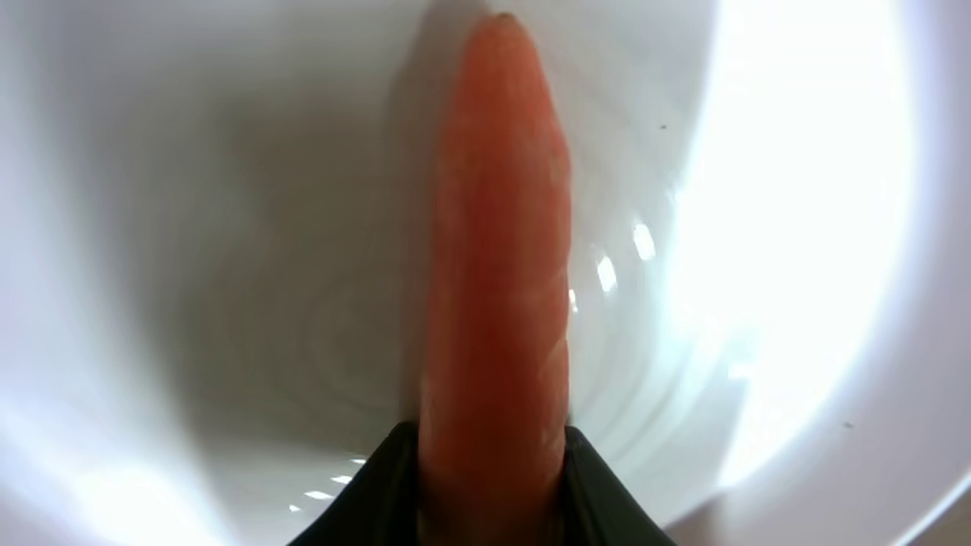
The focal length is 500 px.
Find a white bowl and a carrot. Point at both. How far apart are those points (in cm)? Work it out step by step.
White bowl: pixel (217, 134), depth ≈ 6.6 cm
Carrot: pixel (493, 381), depth ≈ 7.0 cm
Difference in the image plane ≈ 5.0 cm
Depth difference = 7.0 - 6.6 = 0.4 cm
Total distance = √(difference in the image plane² + depth difference²) = √(5.0² + 0.4²) = 5.0 cm
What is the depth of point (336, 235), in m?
0.074
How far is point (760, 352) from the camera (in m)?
0.087
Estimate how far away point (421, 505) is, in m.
0.081
